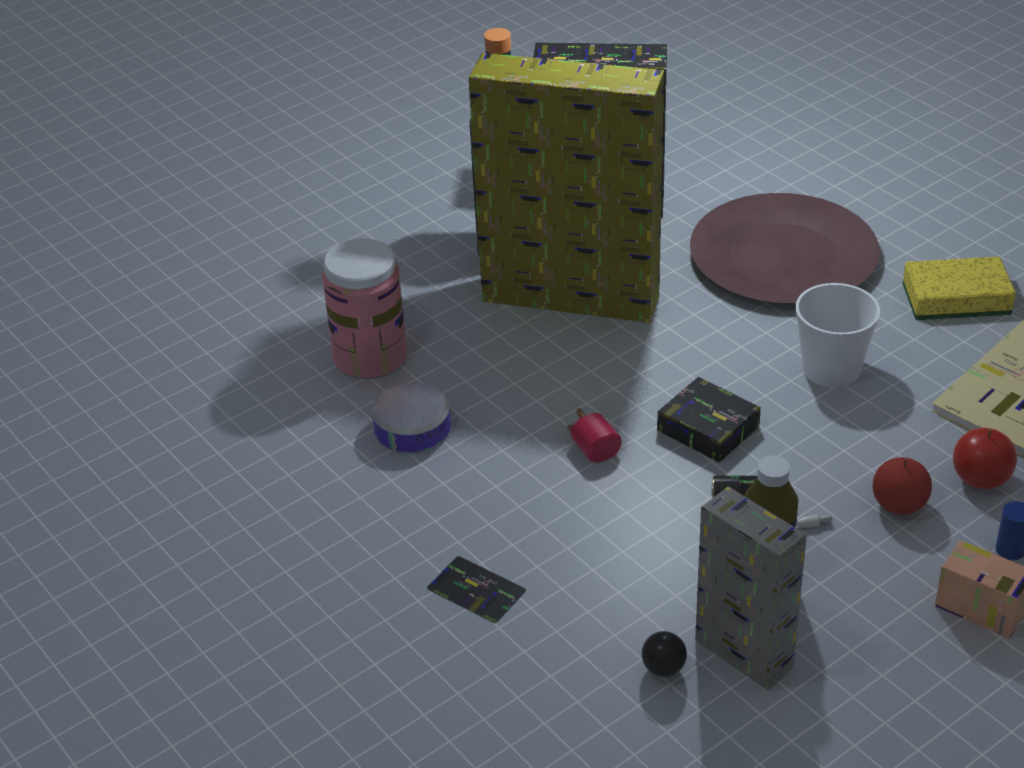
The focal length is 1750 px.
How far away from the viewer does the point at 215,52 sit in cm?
258.7

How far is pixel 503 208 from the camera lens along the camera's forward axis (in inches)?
78.86

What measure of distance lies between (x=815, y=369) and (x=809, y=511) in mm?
204

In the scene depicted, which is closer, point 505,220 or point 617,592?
point 617,592

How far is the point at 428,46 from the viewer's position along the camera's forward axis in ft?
8.45

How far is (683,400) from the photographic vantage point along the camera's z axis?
74.96 inches

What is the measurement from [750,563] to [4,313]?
1034 millimetres

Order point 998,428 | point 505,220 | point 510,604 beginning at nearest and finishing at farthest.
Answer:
point 510,604, point 998,428, point 505,220

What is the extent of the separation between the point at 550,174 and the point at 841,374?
1.291 feet

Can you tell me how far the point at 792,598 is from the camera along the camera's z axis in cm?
157.4

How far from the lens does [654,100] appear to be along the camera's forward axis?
1.86m

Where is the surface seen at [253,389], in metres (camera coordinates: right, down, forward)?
(-0.295, 0.006, 1.992)

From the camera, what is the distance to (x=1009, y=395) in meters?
1.92

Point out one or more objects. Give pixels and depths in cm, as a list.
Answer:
- box (982, 589): 165.0 cm
- plate (783, 246): 215.6 cm

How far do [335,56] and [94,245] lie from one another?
0.53 metres

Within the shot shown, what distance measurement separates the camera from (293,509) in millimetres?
1840

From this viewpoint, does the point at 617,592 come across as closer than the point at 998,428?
Yes

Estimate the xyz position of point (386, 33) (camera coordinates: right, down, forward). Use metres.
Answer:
(-0.188, -0.524, 2.611)
